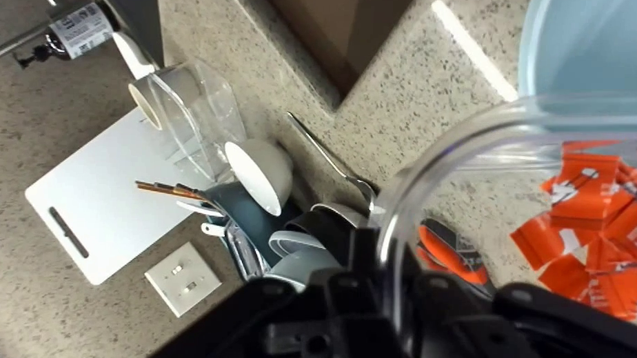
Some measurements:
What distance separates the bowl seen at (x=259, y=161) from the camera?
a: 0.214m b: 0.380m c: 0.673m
c
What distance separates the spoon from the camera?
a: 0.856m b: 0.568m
b
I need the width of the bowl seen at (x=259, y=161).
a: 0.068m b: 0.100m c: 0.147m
b
